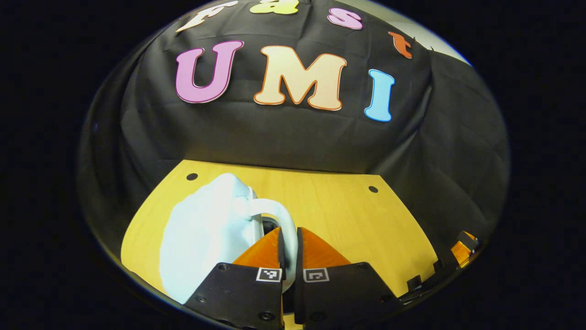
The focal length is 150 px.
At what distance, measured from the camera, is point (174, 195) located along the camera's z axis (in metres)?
0.41

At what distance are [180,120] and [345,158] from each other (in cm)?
79.8

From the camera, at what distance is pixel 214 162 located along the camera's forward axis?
63.6cm

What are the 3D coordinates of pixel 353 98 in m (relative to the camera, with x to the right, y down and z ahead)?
(0.250, -0.333, 0.508)

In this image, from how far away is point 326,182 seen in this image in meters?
0.63

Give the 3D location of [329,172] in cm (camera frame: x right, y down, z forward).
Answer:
(18.2, 2.0, 71.1)

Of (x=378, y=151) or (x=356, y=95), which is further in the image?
(x=378, y=151)

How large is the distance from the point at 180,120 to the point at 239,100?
302 millimetres

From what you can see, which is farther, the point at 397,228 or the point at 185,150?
the point at 185,150

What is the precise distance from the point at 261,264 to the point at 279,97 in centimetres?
54.8

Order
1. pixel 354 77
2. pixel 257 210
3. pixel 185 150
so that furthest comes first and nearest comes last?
pixel 185 150, pixel 354 77, pixel 257 210

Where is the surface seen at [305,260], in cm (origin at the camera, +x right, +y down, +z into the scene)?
(0.8, 6.9, 8.0)

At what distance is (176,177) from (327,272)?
0.69 m

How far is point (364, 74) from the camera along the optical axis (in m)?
0.45

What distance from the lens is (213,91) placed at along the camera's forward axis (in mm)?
409

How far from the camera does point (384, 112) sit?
556 mm

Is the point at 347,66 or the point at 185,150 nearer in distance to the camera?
the point at 347,66

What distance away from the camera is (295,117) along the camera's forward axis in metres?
0.54

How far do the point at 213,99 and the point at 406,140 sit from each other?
985mm

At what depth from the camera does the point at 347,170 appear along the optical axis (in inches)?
28.42

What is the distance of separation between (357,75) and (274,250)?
0.68 m

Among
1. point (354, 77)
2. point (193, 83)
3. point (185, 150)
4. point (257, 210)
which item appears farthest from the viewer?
point (185, 150)

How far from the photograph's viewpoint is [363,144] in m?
0.64
